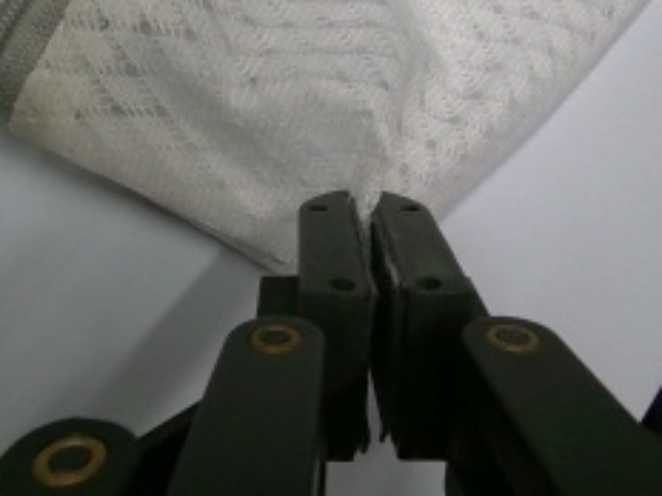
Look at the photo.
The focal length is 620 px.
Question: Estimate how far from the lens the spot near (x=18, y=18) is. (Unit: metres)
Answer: 0.096 m.

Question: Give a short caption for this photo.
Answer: Black gripper at the corner of a white textured cloth

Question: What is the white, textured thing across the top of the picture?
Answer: A piece of knitted or mesh fabric

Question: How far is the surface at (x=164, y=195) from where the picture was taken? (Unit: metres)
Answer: 0.106 m.

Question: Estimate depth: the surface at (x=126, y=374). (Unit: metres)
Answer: 0.106 m.

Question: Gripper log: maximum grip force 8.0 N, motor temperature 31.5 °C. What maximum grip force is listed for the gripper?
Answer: 8.0 N

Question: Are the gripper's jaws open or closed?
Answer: Closed, or very nearly

